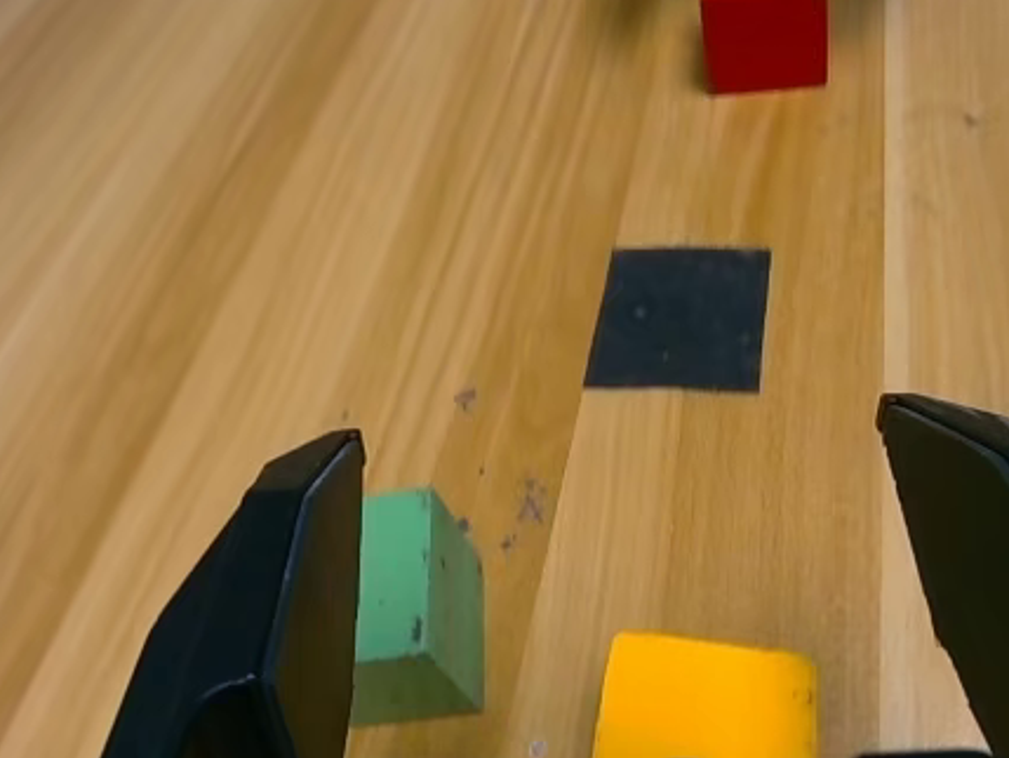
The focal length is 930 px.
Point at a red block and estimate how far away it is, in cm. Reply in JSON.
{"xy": [763, 8], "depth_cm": 28.1}
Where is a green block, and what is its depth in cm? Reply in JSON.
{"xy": [419, 648], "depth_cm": 18.4}
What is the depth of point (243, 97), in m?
0.387
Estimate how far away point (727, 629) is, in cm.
20.6
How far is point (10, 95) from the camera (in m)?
0.431
